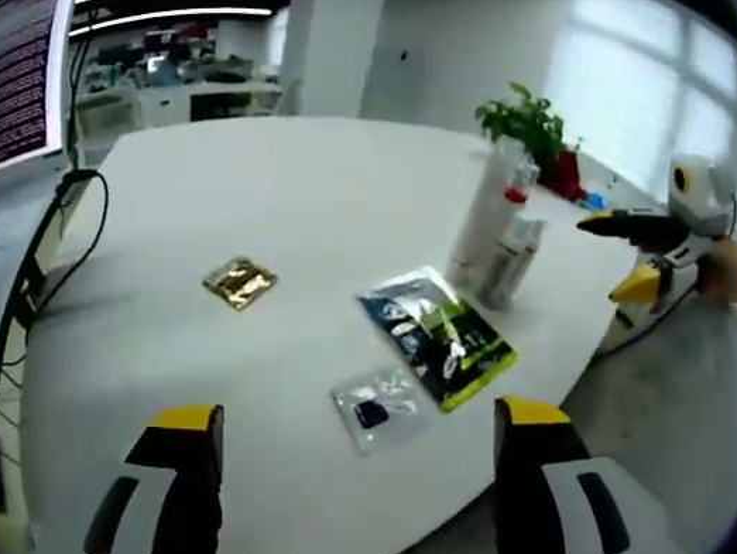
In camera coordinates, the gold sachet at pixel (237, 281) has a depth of 301 mm.
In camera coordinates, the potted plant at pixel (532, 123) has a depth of 859 mm.
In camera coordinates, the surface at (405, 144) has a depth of 951 mm.
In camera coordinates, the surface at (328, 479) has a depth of 173 mm.
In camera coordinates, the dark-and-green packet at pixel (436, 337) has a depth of 296 mm.
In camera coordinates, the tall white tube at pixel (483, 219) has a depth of 319 mm.
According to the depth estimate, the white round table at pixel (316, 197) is 493 mm from the camera.
